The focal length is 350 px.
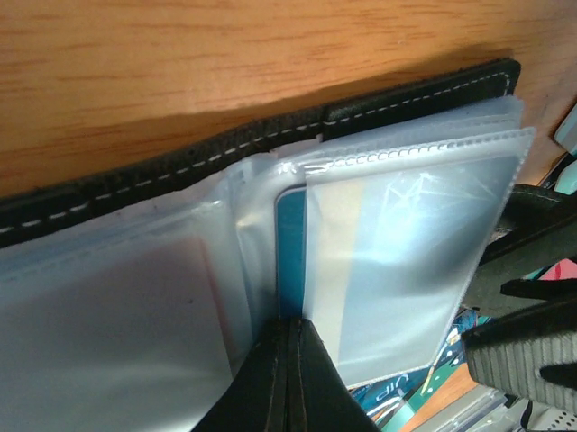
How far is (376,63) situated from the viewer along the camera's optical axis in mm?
69

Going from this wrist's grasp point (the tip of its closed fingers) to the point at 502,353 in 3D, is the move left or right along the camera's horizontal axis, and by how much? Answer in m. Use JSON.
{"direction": "right", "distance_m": 0.050}

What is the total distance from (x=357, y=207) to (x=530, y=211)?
0.07m

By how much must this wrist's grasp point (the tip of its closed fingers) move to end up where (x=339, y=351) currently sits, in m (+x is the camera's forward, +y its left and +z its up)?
(0.016, -0.016, -0.010)

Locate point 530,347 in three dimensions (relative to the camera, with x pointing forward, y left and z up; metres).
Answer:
(0.078, -0.055, -0.030)

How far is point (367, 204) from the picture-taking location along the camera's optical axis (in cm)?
7.7

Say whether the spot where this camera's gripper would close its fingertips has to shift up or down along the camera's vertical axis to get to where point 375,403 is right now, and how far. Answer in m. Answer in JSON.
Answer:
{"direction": "down", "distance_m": 0.064}

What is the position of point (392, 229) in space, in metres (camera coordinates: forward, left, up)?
(0.087, -0.026, -0.004)

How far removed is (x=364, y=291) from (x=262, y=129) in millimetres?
57

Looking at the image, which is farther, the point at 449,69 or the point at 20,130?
the point at 449,69

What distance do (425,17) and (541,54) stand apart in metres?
0.05

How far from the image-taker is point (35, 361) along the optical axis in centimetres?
6.2

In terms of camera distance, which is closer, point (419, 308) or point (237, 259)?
point (237, 259)

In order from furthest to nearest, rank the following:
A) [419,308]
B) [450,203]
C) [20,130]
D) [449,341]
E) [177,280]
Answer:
[449,341]
[419,308]
[450,203]
[177,280]
[20,130]

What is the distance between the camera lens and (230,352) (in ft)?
0.28

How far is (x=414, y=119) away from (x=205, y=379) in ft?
0.26

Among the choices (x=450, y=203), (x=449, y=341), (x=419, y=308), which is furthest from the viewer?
(x=449, y=341)

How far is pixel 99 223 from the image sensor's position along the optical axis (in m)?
0.06

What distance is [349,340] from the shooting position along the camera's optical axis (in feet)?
0.36

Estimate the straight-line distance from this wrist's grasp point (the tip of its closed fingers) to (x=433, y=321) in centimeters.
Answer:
5.6

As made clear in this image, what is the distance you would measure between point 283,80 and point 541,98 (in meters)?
0.09

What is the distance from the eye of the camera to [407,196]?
8.1 cm

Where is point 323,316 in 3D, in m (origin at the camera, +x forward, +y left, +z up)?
(0.096, -0.010, -0.028)

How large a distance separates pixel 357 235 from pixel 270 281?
0.02 m

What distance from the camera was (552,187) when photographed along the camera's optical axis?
0.14 metres

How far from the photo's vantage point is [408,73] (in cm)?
7.4

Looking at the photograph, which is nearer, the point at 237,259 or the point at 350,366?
the point at 237,259
